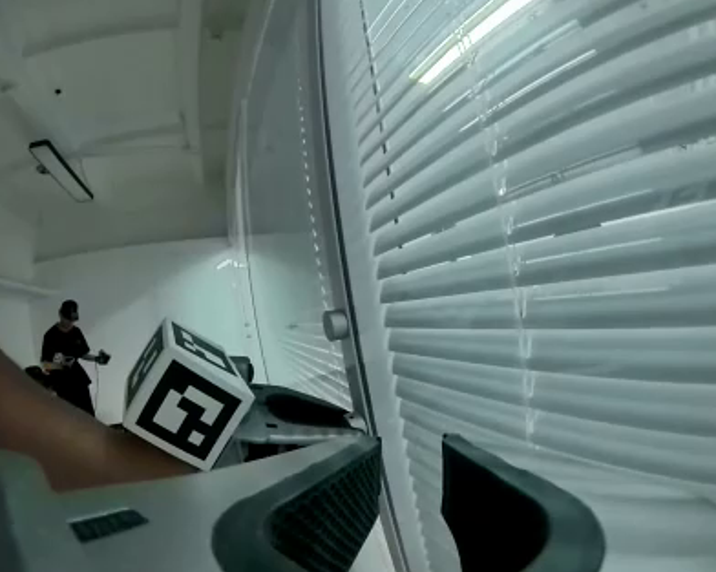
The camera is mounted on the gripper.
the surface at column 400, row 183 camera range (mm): 224
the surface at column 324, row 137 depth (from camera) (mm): 290
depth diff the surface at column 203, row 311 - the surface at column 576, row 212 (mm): 2853
